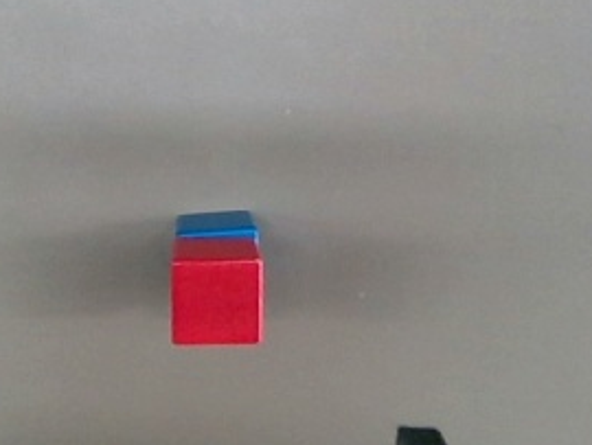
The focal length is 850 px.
1. In three-dimensional space, how far apart are the point at (126,393) and the point at (283,340)? (Unit: mm) Use a full sentence.
The point at (126,393) and the point at (283,340) are 112 mm apart.
2. What's the distance to the point at (126,393) from the camera position? (Unit: mm) Use a full sentence.
From the lens, the point at (126,393) is about 579 mm away.
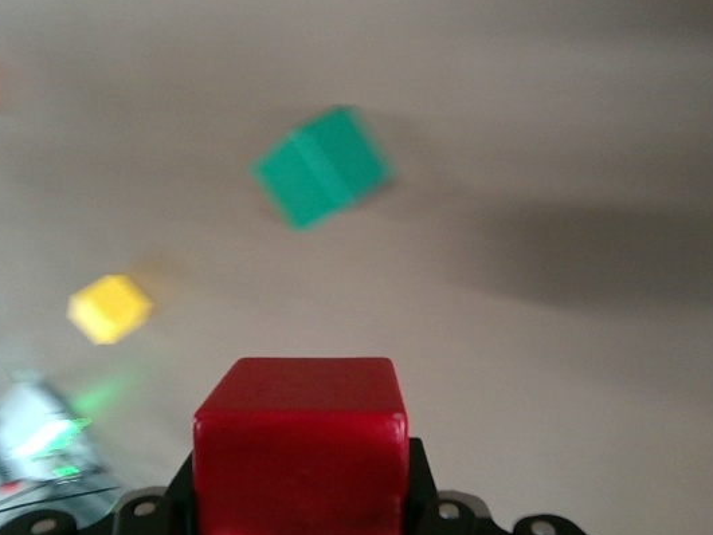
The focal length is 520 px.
3. In three-dimensional space, how far apart are the point at (176,69) and the point at (447,423)? (Unit: mm) Use a full sentence.
The point at (176,69) and the point at (447,423) are 331 mm apart.
4. What's the distance to the point at (155,409) from the camera position? (Unit: mm) Use a full sentence.
From the lens, the point at (155,409) is about 720 mm away.
